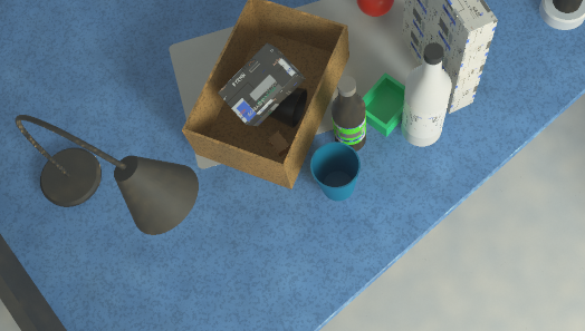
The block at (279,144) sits 1.37 m from the camera.
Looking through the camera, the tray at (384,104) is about 1.40 m away.
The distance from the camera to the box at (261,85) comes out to 1.29 m.
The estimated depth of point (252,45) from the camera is 1.47 m.
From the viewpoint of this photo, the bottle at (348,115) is 1.23 m away.
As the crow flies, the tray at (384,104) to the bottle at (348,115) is 0.19 m.
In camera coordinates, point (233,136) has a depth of 1.41 m.
